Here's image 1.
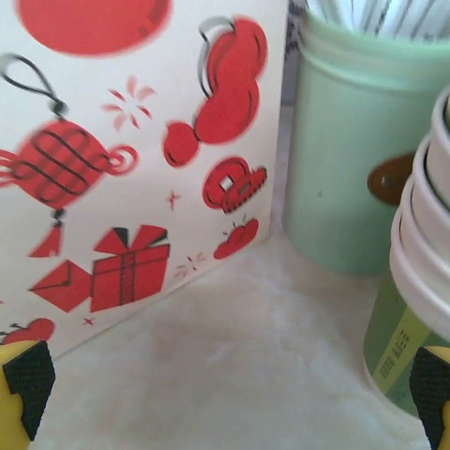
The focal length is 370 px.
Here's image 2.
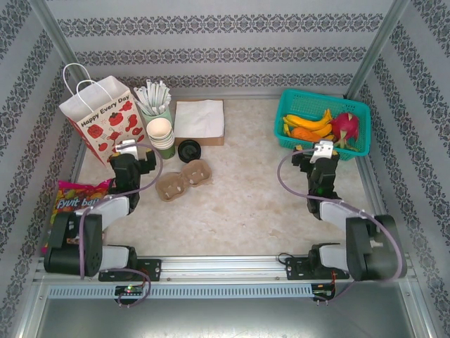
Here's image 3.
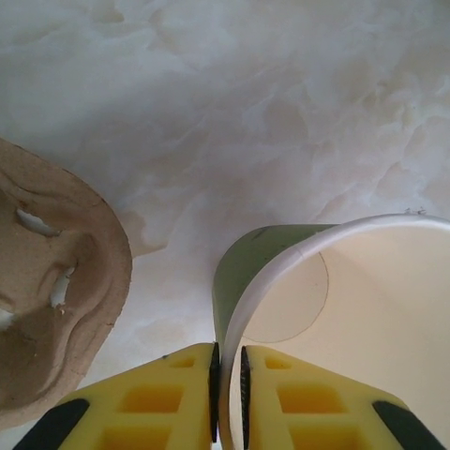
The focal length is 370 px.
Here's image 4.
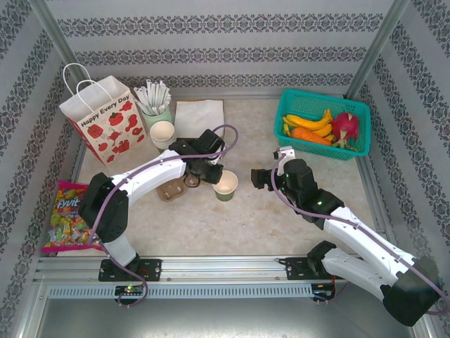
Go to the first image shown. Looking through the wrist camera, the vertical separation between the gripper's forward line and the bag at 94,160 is 3cm up.
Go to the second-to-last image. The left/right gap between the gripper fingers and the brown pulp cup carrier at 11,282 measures 10cm to the left.
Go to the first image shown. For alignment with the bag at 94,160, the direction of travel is left.
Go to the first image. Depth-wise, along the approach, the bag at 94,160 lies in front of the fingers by 9cm.
